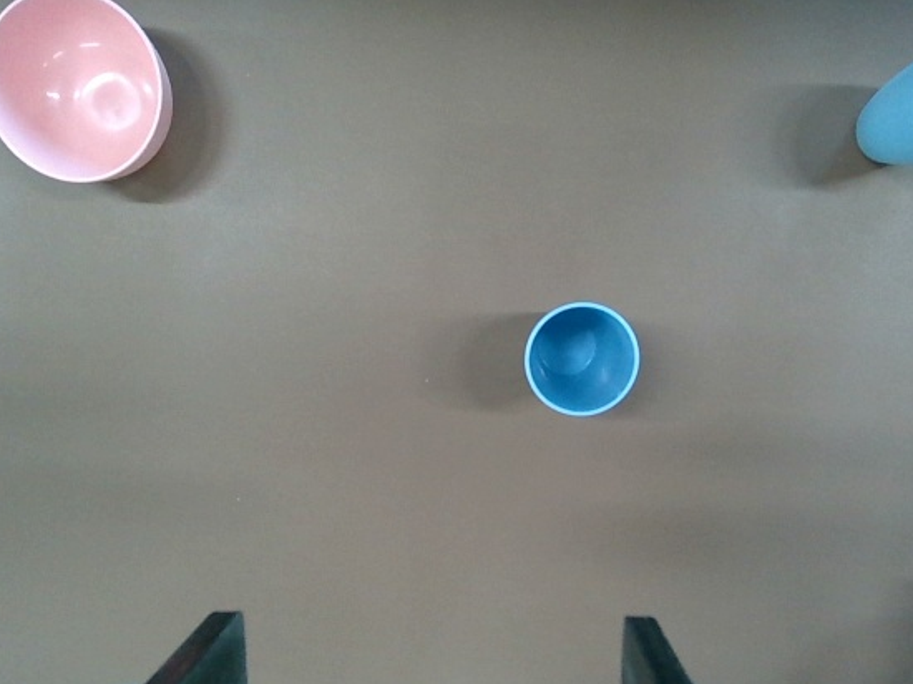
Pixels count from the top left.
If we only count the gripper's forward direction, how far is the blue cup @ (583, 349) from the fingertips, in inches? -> It's 15.2 in.
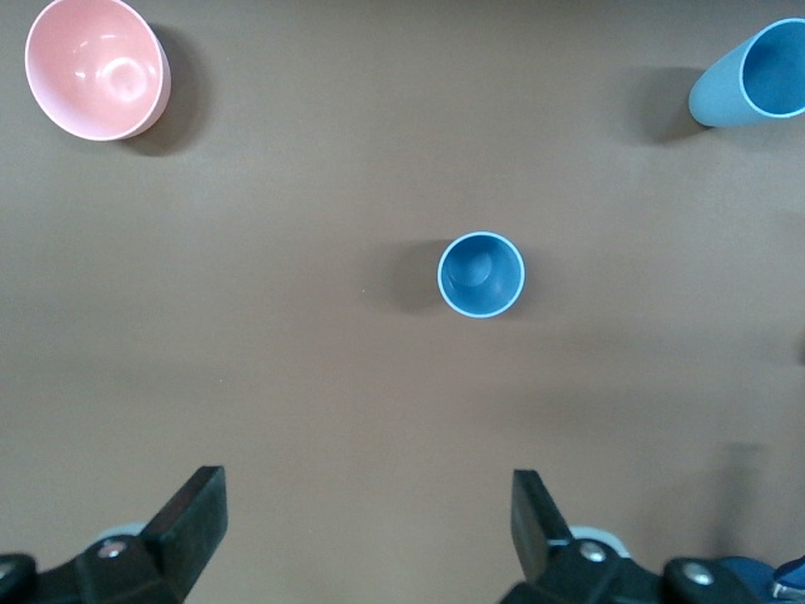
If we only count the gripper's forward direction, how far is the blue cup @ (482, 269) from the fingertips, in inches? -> It's 15.2 in.
